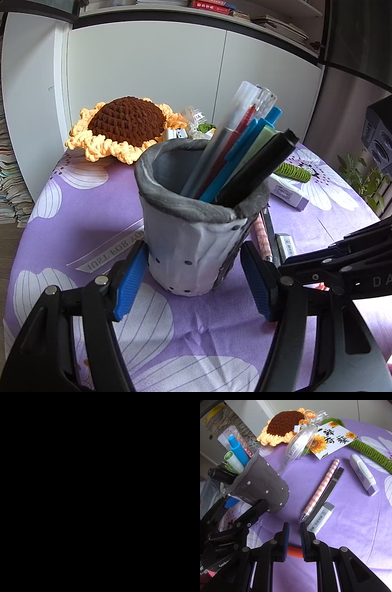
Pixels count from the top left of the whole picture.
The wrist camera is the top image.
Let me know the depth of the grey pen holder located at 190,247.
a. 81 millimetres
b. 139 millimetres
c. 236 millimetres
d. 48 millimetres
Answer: a
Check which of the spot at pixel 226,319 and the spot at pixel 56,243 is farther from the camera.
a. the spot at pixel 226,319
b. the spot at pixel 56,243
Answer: b
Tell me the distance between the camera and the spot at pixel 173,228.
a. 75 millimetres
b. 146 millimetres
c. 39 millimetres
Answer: a
